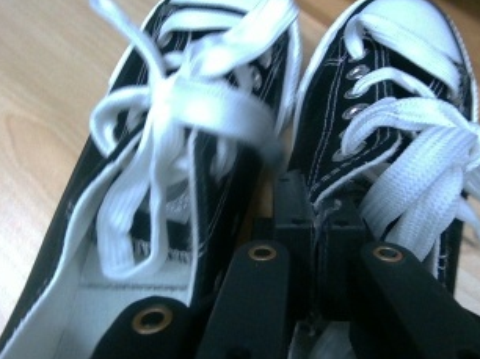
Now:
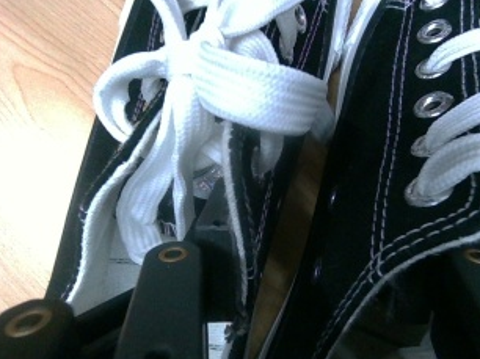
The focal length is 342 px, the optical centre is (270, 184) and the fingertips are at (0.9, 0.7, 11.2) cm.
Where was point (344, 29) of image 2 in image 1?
[293, 88]
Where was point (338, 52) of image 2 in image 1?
[288, 108]
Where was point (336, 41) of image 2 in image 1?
[286, 99]
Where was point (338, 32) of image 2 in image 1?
[287, 93]
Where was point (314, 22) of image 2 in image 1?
[269, 81]
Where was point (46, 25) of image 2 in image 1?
[42, 85]
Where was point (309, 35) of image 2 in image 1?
[265, 90]
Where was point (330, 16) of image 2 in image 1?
[282, 78]
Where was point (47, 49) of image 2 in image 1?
[41, 103]
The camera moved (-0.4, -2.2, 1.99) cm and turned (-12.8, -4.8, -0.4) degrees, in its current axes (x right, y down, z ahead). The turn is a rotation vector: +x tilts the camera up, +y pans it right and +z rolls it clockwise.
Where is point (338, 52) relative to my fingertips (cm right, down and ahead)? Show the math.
In image 1: (288, 108)
Lens distortion: small
Corrected for the turn = (288, 108) rotated by (12.8, 4.8, 0.4) degrees = (321, 21)
Parallax in y = 21 − 52 = -31 px
Pixels from centre = 21 − 184 = -163 px
Depth = (focal length × move down − pixels from centre × move ahead) ÷ parallax = (342 × (-2.2) − (-163) × 1.99) ÷ (-31) = (-752.4 − (-324.37)) ÷ (-31) = -428.03 ÷ (-31) = 13.8 cm
Right of the camera = (x − centre x) × depth ÷ focal length = (338 − 270) × 13.8 ÷ 342 = 2.7 cm
Down from the camera = (y − centre y) × depth ÷ focal length = (52 − 184) × 13.8 ÷ 342 = -5.3 cm
Offset = (right, down, depth) − fingertips = (2.7, -5.3, 13.8) − (0.9, 0.7, 11.2) = (1.8, -6.0, 2.6) cm
Would closing now pinch that exact spot? no
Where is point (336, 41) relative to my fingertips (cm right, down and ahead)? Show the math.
In image 1: (286, 99)
Lens distortion: small
Corrected for the turn = (286, 99) rotated by (12.8, 4.8, 0.4) degrees = (319, 11)
Parallax in y = 11 − 41 = -30 px
Pixels from centre = 11 − 184 = -173 px
Depth = (focal length × move down − pixels from centre × move ahead) ÷ parallax = (342 × (-2.2) − (-173) × 1.99) ÷ (-30) = (-752.4 − (-344.27)) ÷ (-30) = -408.13 ÷ (-30) = 13.6 cm
Right of the camera = (x − centre x) × depth ÷ focal length = (336 − 270) × 13.6 ÷ 342 = 2.6 cm
Down from the camera = (y − centre y) × depth ÷ focal length = (41 − 184) × 13.6 ÷ 342 = -5.7 cm
Offset = (right, down, depth) − fingertips = (2.6, -5.7, 13.6) − (0.9, 0.7, 11.2) = (1.7, -6.4, 2.4) cm
Would closing now pinch that exact spot? no
